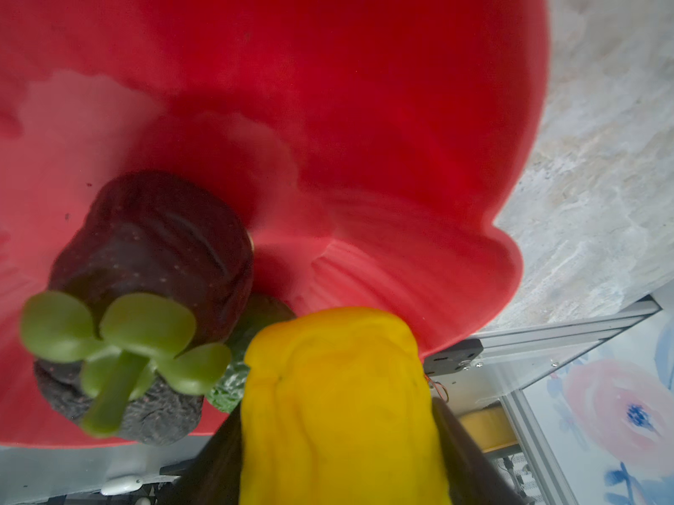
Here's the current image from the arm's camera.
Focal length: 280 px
> So which is further, the spot at column 347, row 476 or the spot at column 465, row 389?
the spot at column 465, row 389
> What is the depth value of the spot at column 598, row 274 (m)?
about 0.222 m
> How far does the camera sit from the spot at column 187, row 37 (m)?
about 0.069 m
> Give the depth of the spot at column 161, row 363 relative to the camera. Report lengths in m.
about 0.079 m
> distance from camera to the spot at column 256, row 142 (m)?
about 0.097 m
> How far into the scene is the spot at column 186, row 226, counting from the camera (m)?
about 0.087 m
> Report the point-to-point distance between the spot at column 161, row 363 and the spot at column 347, row 476. Report lengths in m.
about 0.056 m
> Give an estimate of the distance between the spot at column 187, row 37 and the spot at column 256, row 142. Report lengths in m.
about 0.032 m
